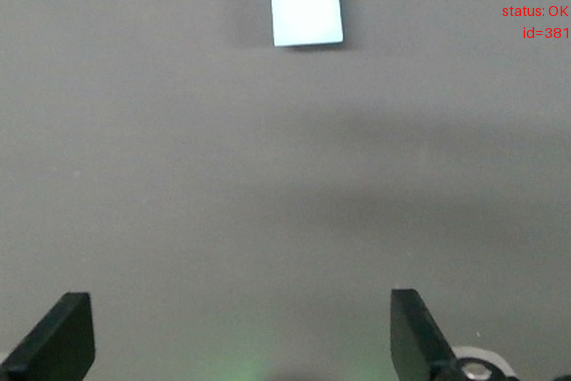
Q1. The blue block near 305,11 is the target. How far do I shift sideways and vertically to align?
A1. 3.6 centimeters to the right; 14.3 centimeters up

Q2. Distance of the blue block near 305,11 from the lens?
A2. approximately 45.4 centimeters

